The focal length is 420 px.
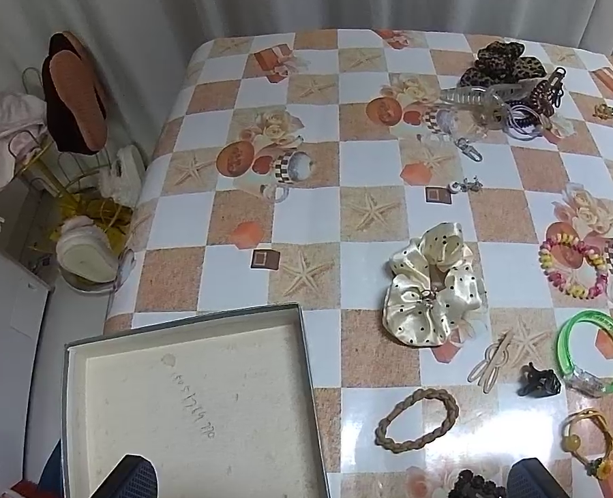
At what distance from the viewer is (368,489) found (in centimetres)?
27.1

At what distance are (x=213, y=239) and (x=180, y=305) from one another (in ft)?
0.24

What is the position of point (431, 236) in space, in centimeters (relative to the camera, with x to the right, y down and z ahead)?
(10.0, -1.3, 33.2)

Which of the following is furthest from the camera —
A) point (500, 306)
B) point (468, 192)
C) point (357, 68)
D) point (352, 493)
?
point (357, 68)

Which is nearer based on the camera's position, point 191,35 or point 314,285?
point 314,285

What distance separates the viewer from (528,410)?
0.937 feet

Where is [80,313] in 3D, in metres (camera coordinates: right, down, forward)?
(-0.628, 0.148, 1.038)

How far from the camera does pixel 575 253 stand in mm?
353

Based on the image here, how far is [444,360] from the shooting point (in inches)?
12.46

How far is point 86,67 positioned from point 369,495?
0.89 meters

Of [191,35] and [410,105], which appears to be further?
[191,35]

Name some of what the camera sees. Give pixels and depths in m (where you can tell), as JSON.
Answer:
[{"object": "braided brown band", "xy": [418, 419]}, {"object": "green bangle", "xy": [595, 354]}, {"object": "empty shallow cream box", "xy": [203, 467], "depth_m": 0.286}, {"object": "black hair clip", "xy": [483, 497], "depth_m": 0.252}, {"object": "cream dotted scrunchie", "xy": [435, 293], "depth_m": 0.323}]

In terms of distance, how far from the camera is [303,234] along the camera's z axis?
392 millimetres

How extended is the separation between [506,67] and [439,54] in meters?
0.11

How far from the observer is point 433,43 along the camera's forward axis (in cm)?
55.2

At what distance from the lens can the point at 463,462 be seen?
0.894 feet

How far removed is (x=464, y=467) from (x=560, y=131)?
411 mm

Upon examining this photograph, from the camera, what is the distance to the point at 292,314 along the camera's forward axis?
1.072ft
